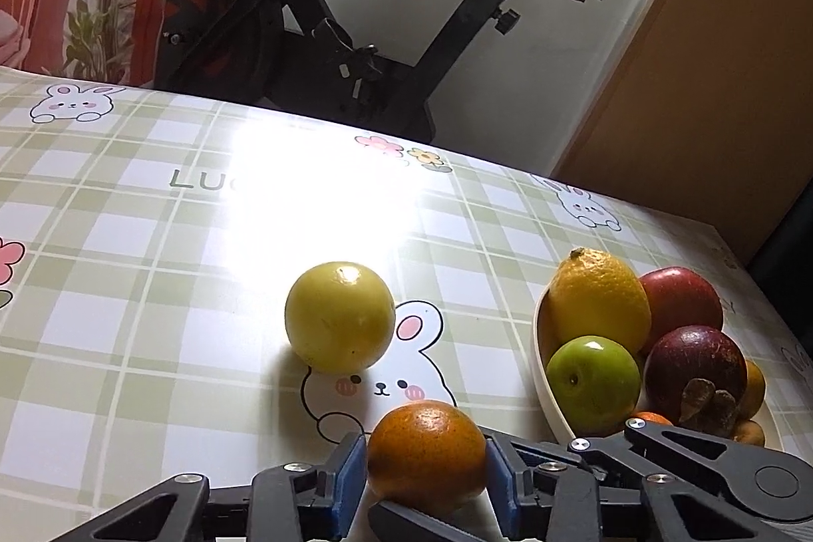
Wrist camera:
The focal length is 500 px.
Q1. Compared to 8.4 centimetres, is the round yellow fruit at column 339, row 315 wider?
A) Yes B) No
A1. B

Q2. Which is farther away in this picture, the round yellow fruit at column 339, row 315 or the lemon at column 599, row 299?
A) the round yellow fruit B) the lemon
A2. B

Q3. For the log: distance between the cream bowl at column 544, row 375 and the lemon at column 599, row 299?
A) 3.4 centimetres B) 5.2 centimetres C) 8.2 centimetres
A3. B

Q4. Range to the cream bowl at column 544, row 375?
A) 13.9 centimetres B) 21.6 centimetres C) 33.4 centimetres D) 51.8 centimetres
A4. B

